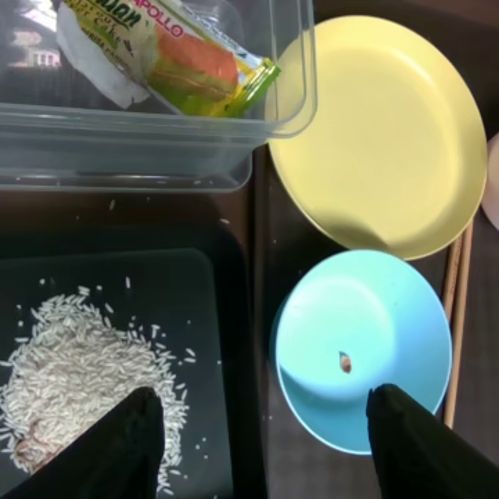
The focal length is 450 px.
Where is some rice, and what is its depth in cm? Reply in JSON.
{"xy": [83, 362], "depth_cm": 25.0}
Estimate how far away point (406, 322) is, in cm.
30.9
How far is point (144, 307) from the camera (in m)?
0.28
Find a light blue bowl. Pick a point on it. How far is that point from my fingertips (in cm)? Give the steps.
Where the fingertips would meet: pixel (256, 409), depth ≈ 9.5 cm
Light blue bowl: pixel (361, 311), depth ≈ 31.5 cm
Forward = object depth - fingertip depth = 31.5 - 9.5 = 22.0 cm
Right of the fingertips ≈ 7.1 cm
Down from the fingertips ≈ 0.9 cm
Total distance = √(forward² + right² + down²) = √(22.0² + 7.1² + 0.9²) = 23.1 cm
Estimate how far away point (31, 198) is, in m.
0.26
